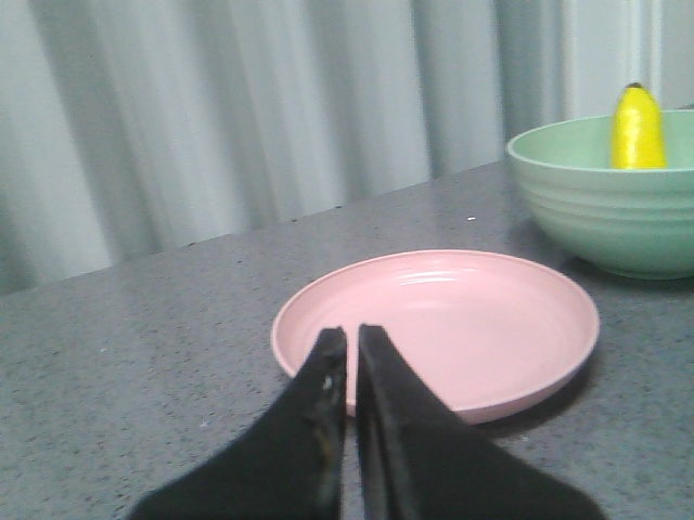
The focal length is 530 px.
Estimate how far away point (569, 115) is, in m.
0.83
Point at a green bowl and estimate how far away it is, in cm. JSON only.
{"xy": [625, 221], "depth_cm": 33.2}
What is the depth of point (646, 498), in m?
0.22
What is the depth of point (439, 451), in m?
0.07
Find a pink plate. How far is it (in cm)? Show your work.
Position in the image: (495, 329)
Edges: (275, 322), (593, 345)
Size in the image = sqrt((593 - 275)^2 + (345 - 322)^2) = 319 px
True size: about 19.1 cm
Depth = focal length * true size / size in the image = 530 * 19.1 / 319 = 31.7 cm
